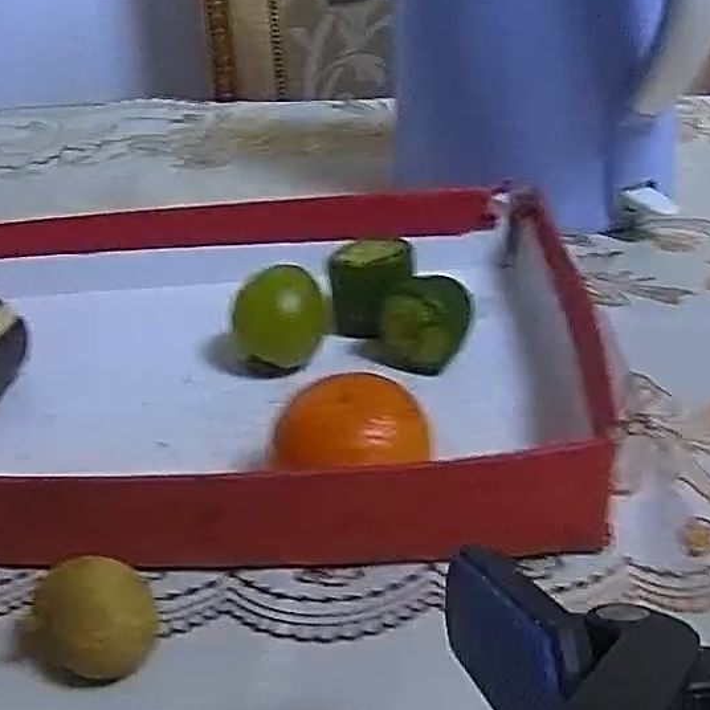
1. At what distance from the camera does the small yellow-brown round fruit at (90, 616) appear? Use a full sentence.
The small yellow-brown round fruit at (90, 616) sits 216 mm from the camera.
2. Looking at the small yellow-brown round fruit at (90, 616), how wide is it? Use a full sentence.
Measured across, the small yellow-brown round fruit at (90, 616) comes to 30 mm.
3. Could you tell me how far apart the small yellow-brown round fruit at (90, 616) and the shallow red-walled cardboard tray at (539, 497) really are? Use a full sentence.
As the crow flies, the small yellow-brown round fruit at (90, 616) to the shallow red-walled cardboard tray at (539, 497) is 113 mm.
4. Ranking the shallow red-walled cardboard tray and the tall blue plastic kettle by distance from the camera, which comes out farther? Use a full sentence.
Comparing how far the shallow red-walled cardboard tray and the tall blue plastic kettle are from the camera, the farther is the tall blue plastic kettle.
